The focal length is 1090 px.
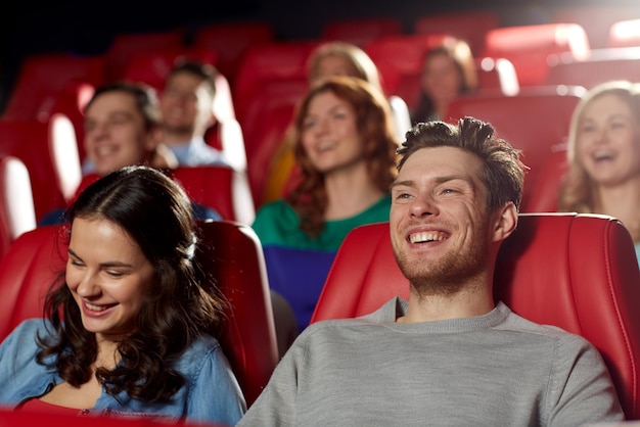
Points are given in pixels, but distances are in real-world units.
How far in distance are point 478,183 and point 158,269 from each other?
1.69 ft

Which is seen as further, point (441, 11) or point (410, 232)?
point (441, 11)

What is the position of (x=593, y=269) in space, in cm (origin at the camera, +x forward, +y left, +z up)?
(158, -40, -8)

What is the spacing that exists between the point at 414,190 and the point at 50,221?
1581 mm

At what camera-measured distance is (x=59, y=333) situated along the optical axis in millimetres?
1813

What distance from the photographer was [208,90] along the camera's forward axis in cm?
437

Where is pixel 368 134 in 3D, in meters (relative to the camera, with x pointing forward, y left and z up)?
(2.77, -0.12, 0.20)

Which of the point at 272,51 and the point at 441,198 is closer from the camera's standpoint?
the point at 441,198

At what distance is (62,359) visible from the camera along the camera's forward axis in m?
1.76

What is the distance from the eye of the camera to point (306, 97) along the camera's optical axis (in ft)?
9.41

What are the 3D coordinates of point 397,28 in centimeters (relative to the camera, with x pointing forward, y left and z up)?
(669, -47, 114)

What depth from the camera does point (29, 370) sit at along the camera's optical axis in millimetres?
1799

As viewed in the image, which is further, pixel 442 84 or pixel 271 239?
pixel 442 84

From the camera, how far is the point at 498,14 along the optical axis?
6.65 metres

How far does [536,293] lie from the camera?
1.63 meters

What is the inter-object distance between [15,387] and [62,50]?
655 cm

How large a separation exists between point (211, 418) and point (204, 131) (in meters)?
2.72

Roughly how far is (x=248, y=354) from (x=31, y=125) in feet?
6.82

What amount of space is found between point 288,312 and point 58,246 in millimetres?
557

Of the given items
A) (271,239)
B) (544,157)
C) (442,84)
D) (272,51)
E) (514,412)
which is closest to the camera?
(514,412)

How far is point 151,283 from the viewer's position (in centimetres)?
171

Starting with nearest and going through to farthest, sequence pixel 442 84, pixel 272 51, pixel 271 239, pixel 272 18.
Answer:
pixel 271 239 → pixel 442 84 → pixel 272 51 → pixel 272 18

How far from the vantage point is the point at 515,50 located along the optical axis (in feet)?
18.3
